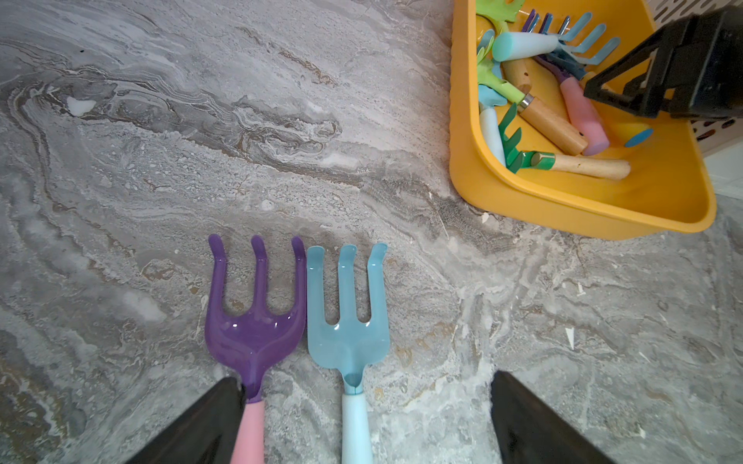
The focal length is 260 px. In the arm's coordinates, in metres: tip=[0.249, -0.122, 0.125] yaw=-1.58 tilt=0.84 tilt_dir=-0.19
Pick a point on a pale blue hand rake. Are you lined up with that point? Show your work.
Pale blue hand rake: pixel (346, 345)
Spot straight below the gripper: (337, 362)
Error right in the image ~ 0.007 m
Error up in the image ~ 0.011 m
Image right, in the arm's axes = (cos(yaw), sin(yaw)) = (cos(-1.58), sin(-1.58)) = (-0.009, -1.000)
Image up, in the arm's axes = (-sin(yaw), cos(yaw)) = (1.000, -0.009)
Move = error right * image right + error up * image up = 0.007 * (-0.009, -1.000) + 0.011 * (1.000, -0.009) = (0.011, -0.007) m
Goal = tip + move = (0.249, -0.122) + (0.011, -0.007) = (0.260, -0.129) m
Distance to move = sqrt(0.011**2 + (-0.007)**2) = 0.013 m
Lined up (within 0.02 m)? 0.013 < 0.02, so yes
